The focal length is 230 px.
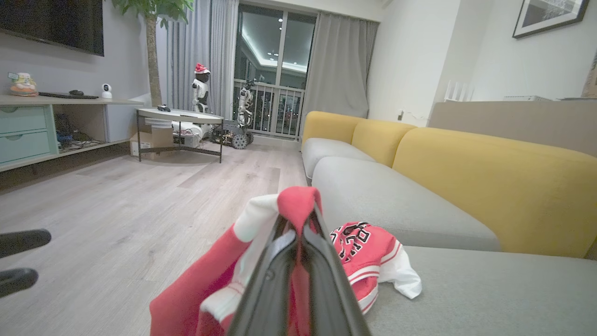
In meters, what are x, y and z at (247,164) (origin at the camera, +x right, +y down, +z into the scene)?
(-0.571, -0.049, 2.625)

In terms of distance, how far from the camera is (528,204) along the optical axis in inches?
30.41

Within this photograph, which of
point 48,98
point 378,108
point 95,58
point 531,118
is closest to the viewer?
point 531,118

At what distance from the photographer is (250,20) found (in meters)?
3.833

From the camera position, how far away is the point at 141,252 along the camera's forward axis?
0.986 meters

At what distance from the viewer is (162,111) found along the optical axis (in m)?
2.248

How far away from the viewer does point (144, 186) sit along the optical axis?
1.636 m

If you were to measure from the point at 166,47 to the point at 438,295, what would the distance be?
4062 millimetres

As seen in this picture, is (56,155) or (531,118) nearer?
(531,118)

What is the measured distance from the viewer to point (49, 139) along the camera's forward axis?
4.713ft

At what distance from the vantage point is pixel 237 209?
4.928 ft

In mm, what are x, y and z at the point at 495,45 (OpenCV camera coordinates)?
(1529, -963, 1770)

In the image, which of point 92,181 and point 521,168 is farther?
point 92,181

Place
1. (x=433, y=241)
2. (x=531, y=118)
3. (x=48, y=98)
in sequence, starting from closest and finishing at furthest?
1. (x=433, y=241)
2. (x=531, y=118)
3. (x=48, y=98)

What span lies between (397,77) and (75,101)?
9.957 ft

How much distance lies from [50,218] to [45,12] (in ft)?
5.271

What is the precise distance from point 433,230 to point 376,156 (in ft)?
4.672

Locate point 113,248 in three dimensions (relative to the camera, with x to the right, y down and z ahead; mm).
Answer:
(-786, 341, 977)

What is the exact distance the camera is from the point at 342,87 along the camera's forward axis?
3.648 meters

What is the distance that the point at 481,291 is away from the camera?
46.3 cm

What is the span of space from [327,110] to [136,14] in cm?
272.9

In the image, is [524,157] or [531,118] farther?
[531,118]

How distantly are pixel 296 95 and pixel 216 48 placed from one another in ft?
4.791
